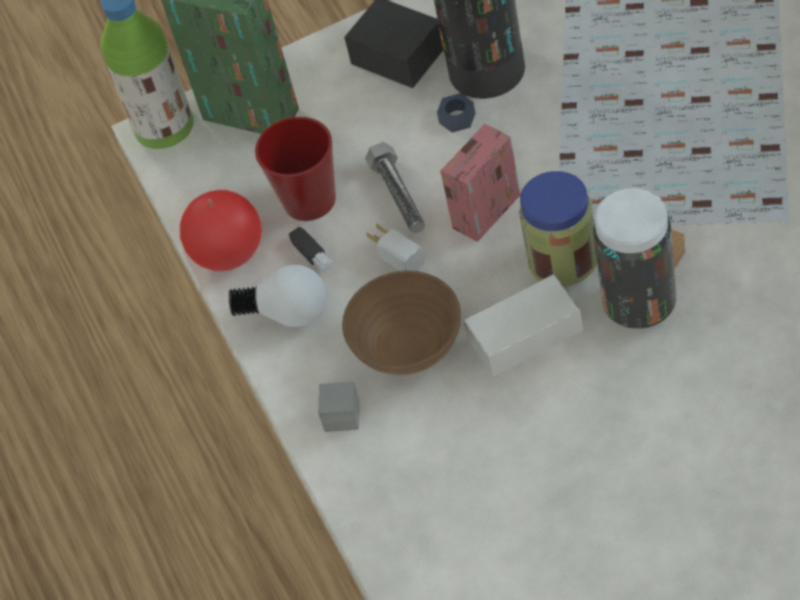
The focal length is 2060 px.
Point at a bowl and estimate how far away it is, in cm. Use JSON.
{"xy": [402, 322], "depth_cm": 185.5}
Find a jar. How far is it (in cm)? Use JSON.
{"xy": [558, 227], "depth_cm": 178.4}
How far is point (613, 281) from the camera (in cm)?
176.5
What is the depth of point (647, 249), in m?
1.73
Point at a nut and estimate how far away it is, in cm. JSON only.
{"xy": [453, 106], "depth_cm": 199.4}
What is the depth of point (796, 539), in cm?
167.2
